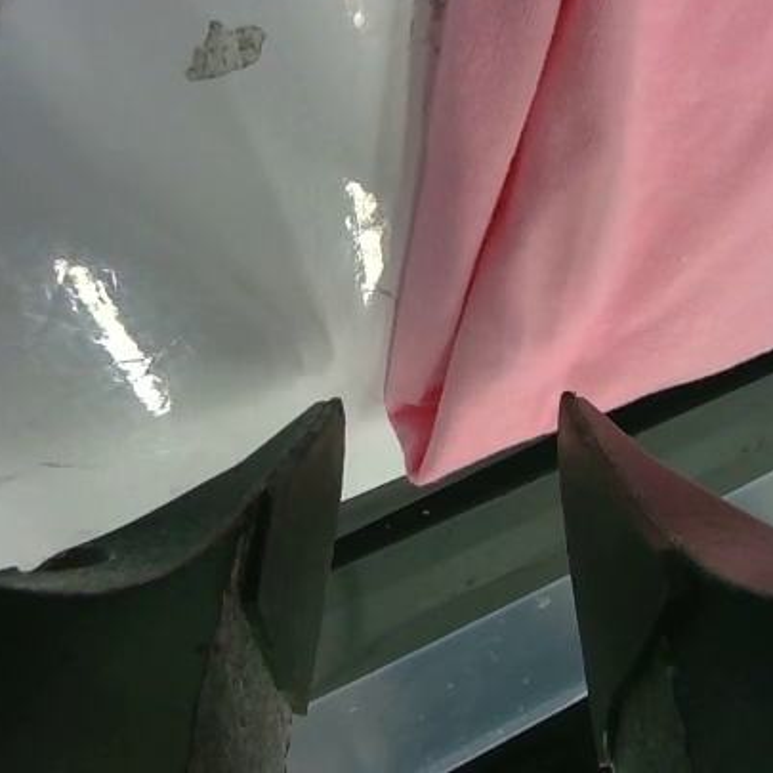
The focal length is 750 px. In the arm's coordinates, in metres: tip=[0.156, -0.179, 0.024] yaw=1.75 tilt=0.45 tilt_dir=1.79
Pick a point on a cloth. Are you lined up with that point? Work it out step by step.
Cloth: at (743, 94)
Spot straight below the gripper: (423, 370)
Gap right in the image ≈ 0.066 m
Gap up in the image ≈ 0.048 m
Image right, in the arm's axes = (cos(yaw), sin(yaw)) = (cos(1.75), sin(1.75)) = (-0.178, 0.984)
Image up, in the arm's axes = (-sin(yaw), cos(yaw)) = (-0.984, -0.178)
Move = gap right * image right + gap up * image up = 0.066 * (-0.178, 0.984) + 0.048 * (-0.984, -0.178) = (-0.059, 0.056) m
Goal = tip + move = (0.156, -0.179) + (-0.059, 0.056) = (0.097, -0.123) m
Distance to move = sqrt((-0.059)^2 + 0.056^2) = 0.081 m
Lined up (within 0.02 m)? 0.081 >= 0.02, so no
